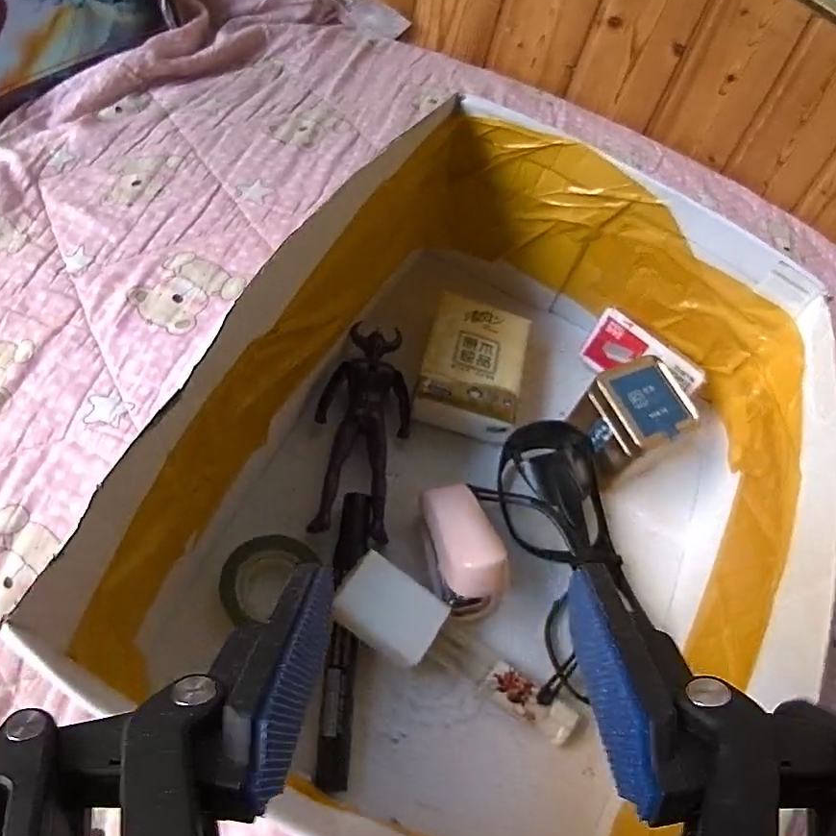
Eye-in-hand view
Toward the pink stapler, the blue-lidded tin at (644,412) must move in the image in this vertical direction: down.
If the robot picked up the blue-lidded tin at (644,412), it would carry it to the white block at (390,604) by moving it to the left in the frame.
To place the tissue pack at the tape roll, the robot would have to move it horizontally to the left in the image.
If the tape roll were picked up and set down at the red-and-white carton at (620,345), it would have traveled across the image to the right.
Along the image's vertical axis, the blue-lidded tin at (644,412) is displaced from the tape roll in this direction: up.
